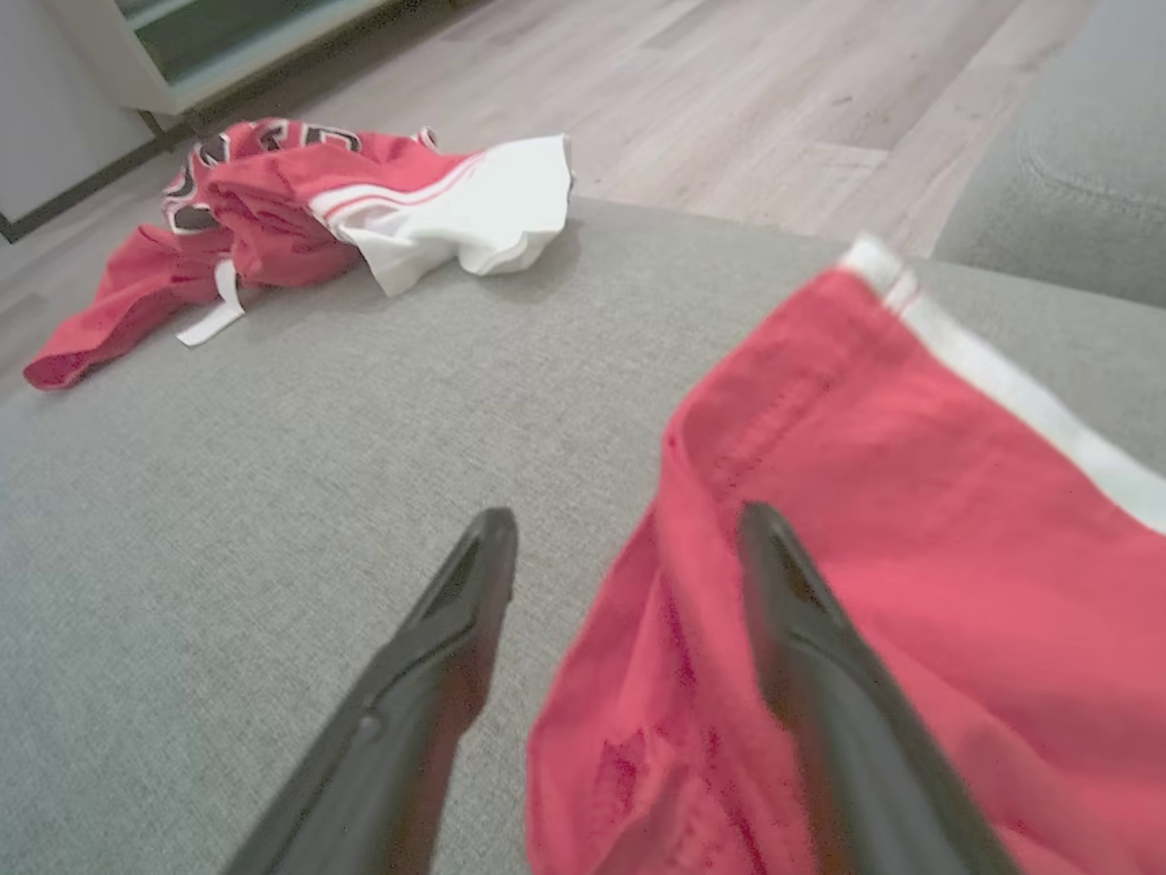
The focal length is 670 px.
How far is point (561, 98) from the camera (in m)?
1.422
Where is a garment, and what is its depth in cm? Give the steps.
Position in the image: (298, 199)
Opposite edges: (260, 120), (302, 284)
Size in the image = √((302 − 260)² + (284 − 120)²) = 169 px
Real size ≈ 8.5 cm
Depth = focal length × real size ÷ size in the image = 670 × 8.5 ÷ 169 = 33.7 cm
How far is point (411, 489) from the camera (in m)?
0.240
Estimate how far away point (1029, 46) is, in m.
1.132
